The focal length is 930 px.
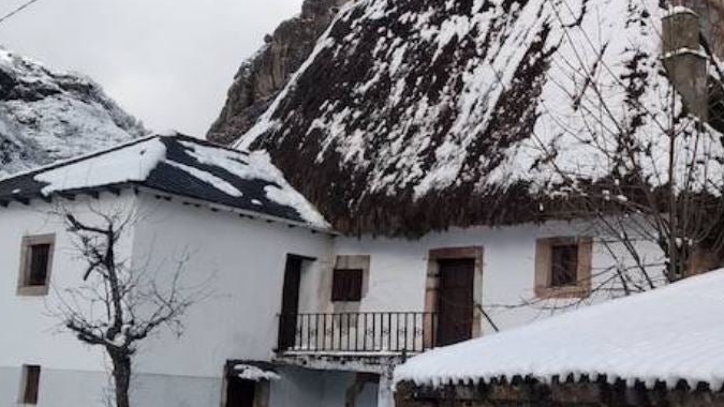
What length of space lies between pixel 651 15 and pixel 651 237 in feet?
17.8

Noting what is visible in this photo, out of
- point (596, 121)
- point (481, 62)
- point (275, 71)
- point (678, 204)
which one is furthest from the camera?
point (275, 71)

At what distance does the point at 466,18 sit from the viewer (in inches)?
753

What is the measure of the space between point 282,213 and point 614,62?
20.9 feet

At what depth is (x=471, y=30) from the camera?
1873cm

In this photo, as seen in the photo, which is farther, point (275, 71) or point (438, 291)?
point (275, 71)

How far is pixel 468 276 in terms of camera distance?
15.9 m

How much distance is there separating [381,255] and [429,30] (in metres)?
5.36

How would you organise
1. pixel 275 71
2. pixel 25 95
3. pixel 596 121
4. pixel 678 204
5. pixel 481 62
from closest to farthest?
pixel 678 204 → pixel 596 121 → pixel 481 62 → pixel 275 71 → pixel 25 95

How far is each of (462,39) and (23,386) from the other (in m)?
10.3

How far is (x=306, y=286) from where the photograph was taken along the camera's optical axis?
1768cm

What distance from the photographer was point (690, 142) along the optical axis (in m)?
13.0

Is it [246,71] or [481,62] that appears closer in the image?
[481,62]

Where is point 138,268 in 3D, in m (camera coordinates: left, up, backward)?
(3.42, -1.01, -14.91)

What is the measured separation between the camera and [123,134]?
63699 mm

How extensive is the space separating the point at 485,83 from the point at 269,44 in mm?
35592

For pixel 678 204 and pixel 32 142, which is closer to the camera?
pixel 678 204

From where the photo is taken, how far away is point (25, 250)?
17.1m

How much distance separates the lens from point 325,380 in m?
17.6

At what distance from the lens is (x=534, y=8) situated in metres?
17.9

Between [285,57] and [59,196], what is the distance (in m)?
35.1

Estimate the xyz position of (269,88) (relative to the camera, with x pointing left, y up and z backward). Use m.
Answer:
(4.84, 6.15, -50.90)

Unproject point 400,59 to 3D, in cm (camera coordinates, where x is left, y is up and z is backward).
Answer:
(-83, 302, -1965)
